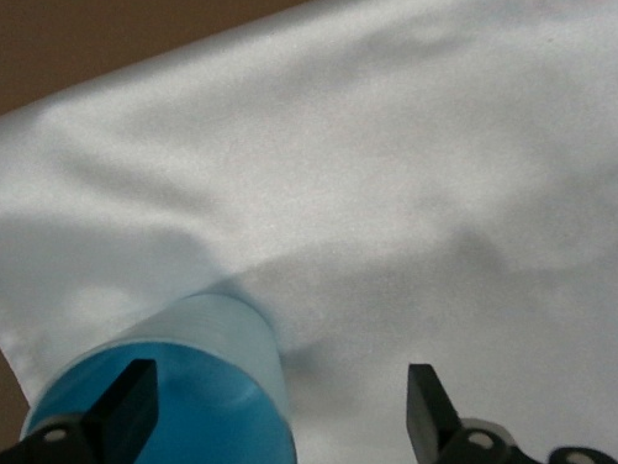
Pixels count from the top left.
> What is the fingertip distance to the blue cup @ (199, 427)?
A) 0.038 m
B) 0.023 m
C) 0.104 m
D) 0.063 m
D
